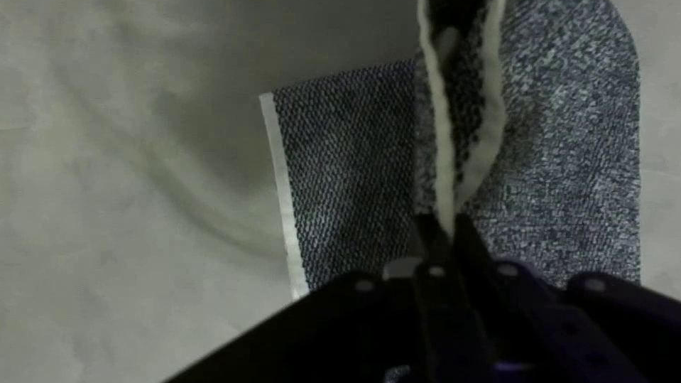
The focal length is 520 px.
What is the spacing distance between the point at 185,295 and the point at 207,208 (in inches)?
2.22

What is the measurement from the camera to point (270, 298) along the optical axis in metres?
0.325

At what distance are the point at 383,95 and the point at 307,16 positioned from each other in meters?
0.067

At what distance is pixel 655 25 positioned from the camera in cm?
31.5

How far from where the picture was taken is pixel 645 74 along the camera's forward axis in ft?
1.039

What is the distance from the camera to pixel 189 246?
1.067 feet

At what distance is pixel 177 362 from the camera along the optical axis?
1.076ft

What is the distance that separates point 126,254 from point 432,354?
279mm

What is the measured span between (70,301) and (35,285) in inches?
0.95

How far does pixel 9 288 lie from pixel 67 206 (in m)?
0.064

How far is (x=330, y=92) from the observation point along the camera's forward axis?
1.021ft

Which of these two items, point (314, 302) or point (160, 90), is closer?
point (314, 302)

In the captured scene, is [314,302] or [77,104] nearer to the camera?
[314,302]

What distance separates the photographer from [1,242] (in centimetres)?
32.9

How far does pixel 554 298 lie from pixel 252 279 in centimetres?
23.5

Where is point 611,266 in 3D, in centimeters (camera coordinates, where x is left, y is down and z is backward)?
(-14.8, 4.1, -28.1)

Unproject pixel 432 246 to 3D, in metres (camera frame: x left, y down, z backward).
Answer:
(-0.025, 0.015, -0.144)

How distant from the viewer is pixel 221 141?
322 mm

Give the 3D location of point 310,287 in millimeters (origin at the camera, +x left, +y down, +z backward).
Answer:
(18, 59, -318)

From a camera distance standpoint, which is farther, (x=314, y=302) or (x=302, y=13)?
(x=302, y=13)

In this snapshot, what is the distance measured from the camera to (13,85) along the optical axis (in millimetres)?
324
